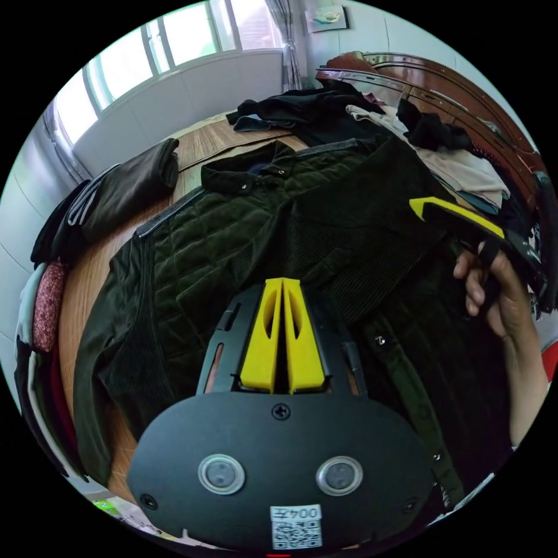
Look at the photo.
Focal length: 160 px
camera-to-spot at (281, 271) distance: 192 mm
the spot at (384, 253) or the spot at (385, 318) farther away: the spot at (384, 253)
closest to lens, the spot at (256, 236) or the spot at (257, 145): the spot at (256, 236)
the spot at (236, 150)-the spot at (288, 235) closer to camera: the spot at (288, 235)
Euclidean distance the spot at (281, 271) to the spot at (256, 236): 68 mm
